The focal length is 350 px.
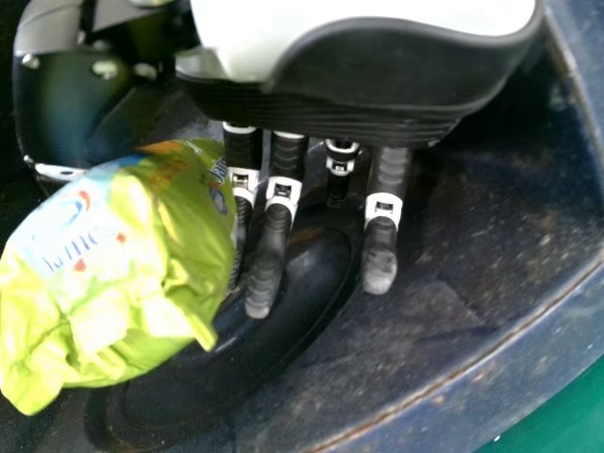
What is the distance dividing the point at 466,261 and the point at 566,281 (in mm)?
38

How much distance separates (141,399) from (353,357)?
0.473 feet

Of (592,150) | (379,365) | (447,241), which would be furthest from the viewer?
(447,241)

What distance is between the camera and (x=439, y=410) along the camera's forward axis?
0.243 ft

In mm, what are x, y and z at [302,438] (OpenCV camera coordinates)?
(-3, 63, 80)

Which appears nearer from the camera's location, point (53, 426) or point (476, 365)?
point (476, 365)

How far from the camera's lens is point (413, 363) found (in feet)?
0.276

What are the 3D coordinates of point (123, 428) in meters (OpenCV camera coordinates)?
(-0.099, 0.117, 0.138)

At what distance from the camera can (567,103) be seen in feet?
0.215

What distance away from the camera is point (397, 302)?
0.113 metres

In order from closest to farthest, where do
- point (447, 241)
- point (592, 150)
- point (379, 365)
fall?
point (592, 150), point (379, 365), point (447, 241)

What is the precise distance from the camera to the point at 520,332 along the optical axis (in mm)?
73

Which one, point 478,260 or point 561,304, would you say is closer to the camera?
point 561,304

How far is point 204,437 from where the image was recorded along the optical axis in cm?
10.0

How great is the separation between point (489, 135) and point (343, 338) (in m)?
0.089

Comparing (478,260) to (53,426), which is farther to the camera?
(53,426)

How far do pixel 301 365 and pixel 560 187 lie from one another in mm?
101

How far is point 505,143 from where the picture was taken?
0.352 feet

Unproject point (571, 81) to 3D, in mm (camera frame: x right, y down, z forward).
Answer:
(58, -28, 62)

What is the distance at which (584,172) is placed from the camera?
72 mm

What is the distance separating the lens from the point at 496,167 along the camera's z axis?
0.122 meters

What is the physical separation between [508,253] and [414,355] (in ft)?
0.144
